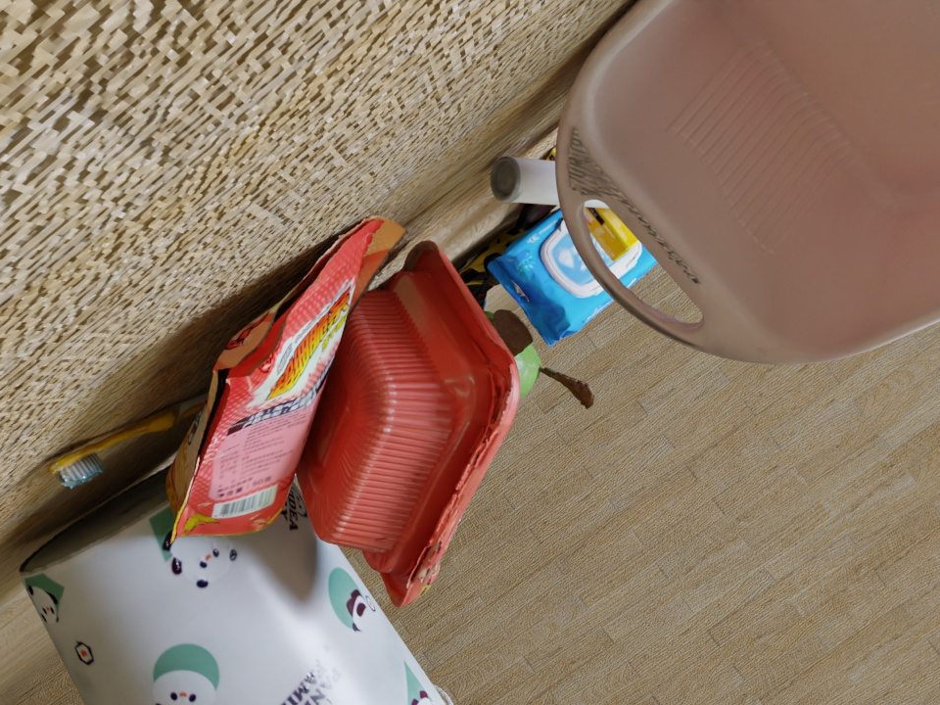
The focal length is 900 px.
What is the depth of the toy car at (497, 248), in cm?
84.4
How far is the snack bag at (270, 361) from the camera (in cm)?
47.7
